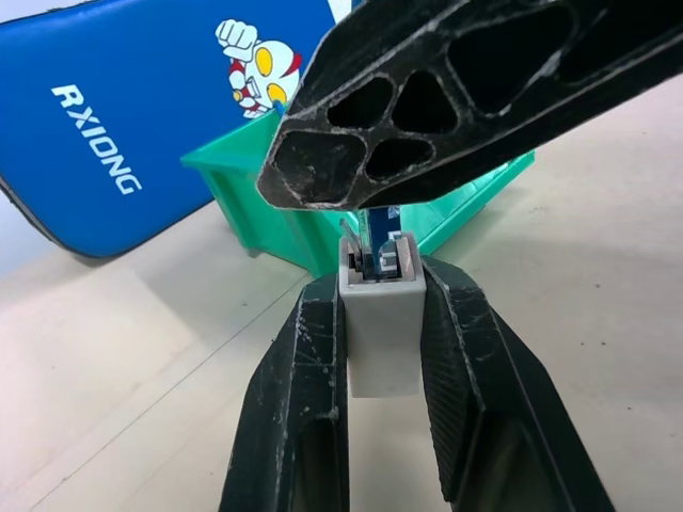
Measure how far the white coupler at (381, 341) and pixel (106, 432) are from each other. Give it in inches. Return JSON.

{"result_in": 6.3}

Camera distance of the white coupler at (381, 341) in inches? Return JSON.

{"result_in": 3.5}

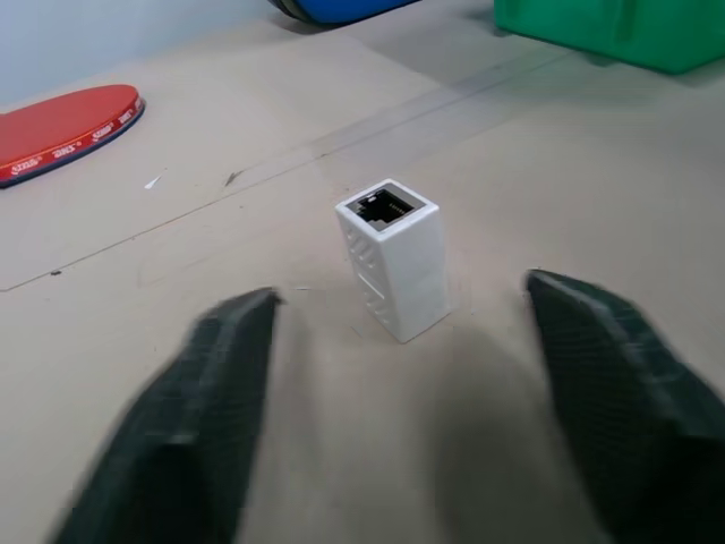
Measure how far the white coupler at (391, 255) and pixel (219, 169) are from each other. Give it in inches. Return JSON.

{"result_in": 5.7}

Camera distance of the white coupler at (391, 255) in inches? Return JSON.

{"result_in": 3.7}

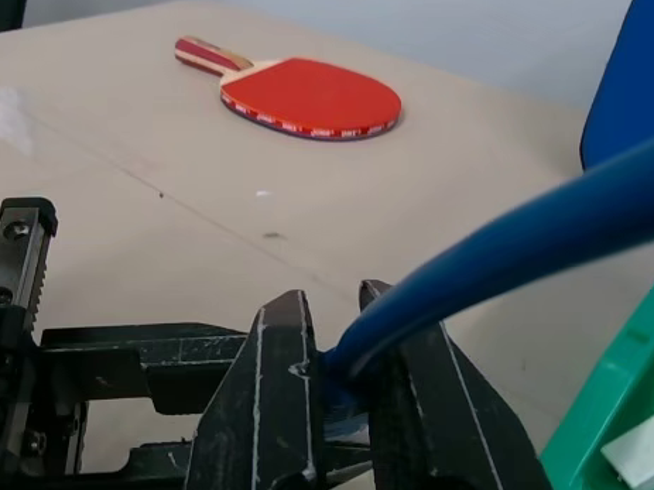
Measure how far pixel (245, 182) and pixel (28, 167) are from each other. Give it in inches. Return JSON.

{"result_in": 5.6}

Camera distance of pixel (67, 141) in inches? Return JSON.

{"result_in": 15.1}

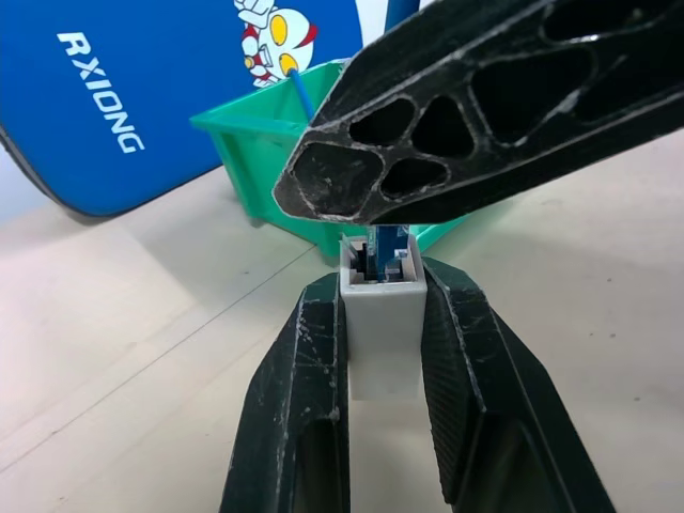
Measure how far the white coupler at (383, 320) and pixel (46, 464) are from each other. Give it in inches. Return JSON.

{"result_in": 5.9}

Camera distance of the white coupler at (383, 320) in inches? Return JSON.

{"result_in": 3.3}

